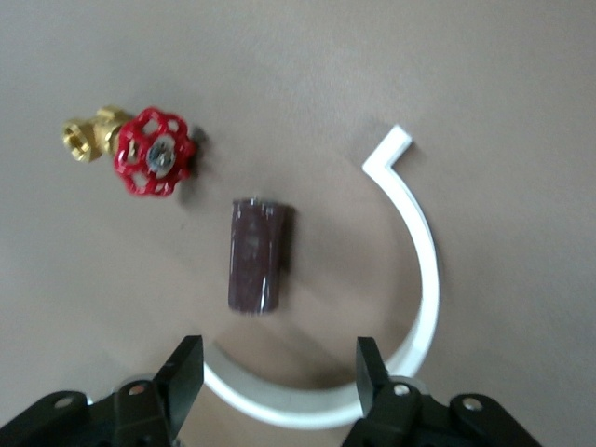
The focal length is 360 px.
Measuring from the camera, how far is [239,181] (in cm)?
21.8

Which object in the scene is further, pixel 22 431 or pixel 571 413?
pixel 571 413

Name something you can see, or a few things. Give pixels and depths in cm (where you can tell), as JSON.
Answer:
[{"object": "red handwheel", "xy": [153, 153], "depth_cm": 19.0}, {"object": "dark brown cylindrical electrolytic capacitor", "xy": [255, 257], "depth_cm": 19.7}, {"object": "white C-shaped plastic clip", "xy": [423, 280]}]

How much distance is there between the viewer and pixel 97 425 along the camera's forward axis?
104 mm

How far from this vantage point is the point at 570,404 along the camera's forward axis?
6.94 inches

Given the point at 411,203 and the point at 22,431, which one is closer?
the point at 22,431

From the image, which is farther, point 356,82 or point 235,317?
point 235,317

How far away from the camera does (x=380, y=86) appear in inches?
7.37

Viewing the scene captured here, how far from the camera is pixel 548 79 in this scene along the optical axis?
0.538ft

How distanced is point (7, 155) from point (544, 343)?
0.380 meters

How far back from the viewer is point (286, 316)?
0.219 meters

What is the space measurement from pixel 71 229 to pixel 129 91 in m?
0.112

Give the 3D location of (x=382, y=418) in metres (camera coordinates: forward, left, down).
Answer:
(0.095, -0.022, 0.051)

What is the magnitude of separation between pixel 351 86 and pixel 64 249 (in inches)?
9.38

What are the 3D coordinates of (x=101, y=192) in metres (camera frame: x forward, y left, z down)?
(0.253, 0.140, -0.025)

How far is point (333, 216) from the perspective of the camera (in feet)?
0.666

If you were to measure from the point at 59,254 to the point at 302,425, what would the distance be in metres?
0.218

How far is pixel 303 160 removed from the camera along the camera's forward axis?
0.671 feet
